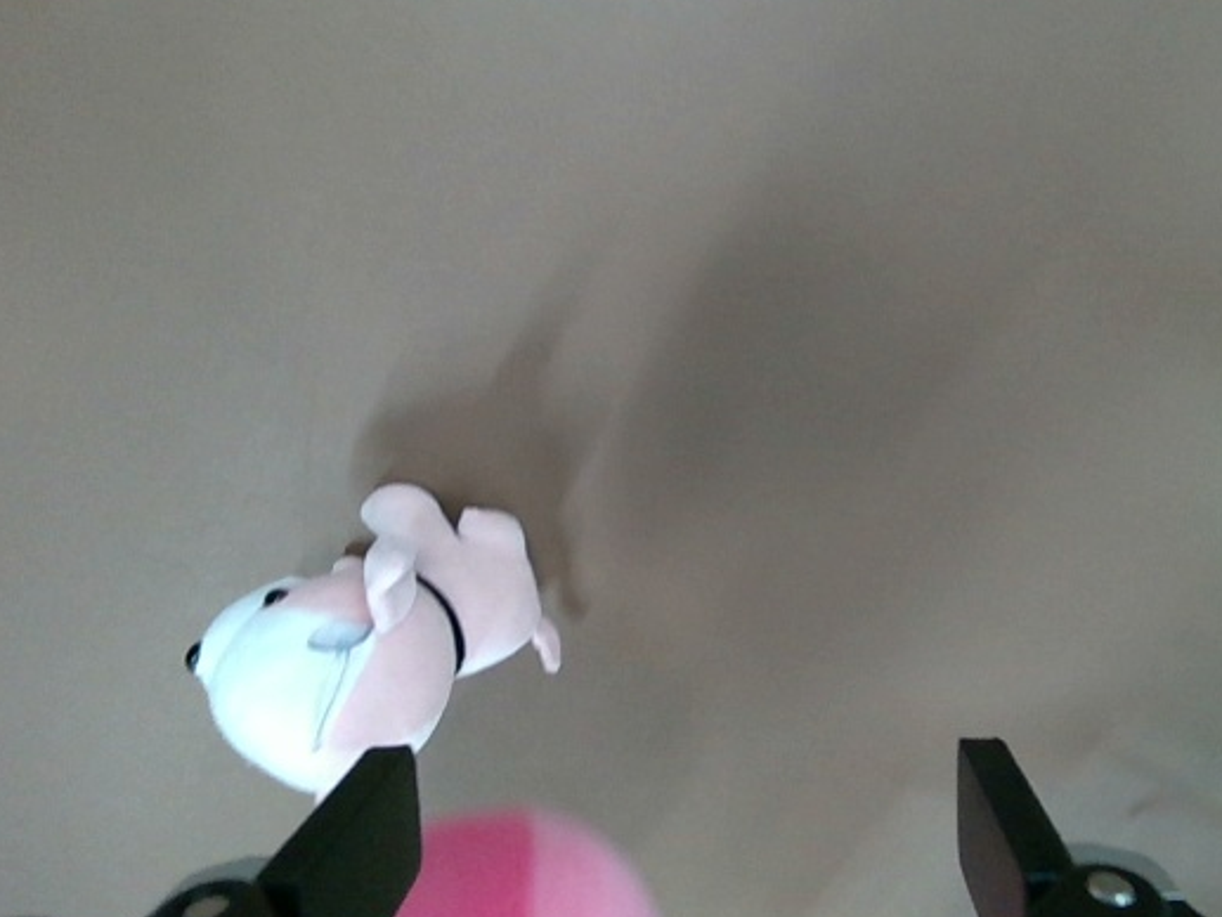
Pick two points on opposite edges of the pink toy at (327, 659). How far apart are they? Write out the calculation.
True span ≈ 18.1 cm
Endpoints: (216, 723), (524, 547)
Apparent span = √((524 − 216)² + (723 − 547)²) = 355 px
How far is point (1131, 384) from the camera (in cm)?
57.4
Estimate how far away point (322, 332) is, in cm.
50.4
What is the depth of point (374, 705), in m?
0.41
